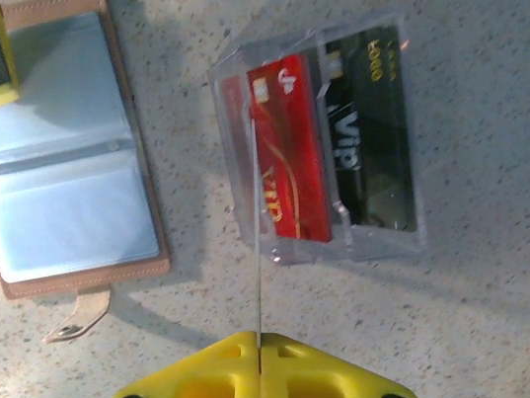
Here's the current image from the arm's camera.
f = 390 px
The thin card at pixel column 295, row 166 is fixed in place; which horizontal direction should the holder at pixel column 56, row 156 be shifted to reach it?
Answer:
right
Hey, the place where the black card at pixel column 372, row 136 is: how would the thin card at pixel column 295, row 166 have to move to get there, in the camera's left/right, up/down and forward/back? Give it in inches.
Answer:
right 1.2 inches, up 0.4 inches, back 0.7 inches
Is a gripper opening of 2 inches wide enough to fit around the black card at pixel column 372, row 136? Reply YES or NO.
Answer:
YES
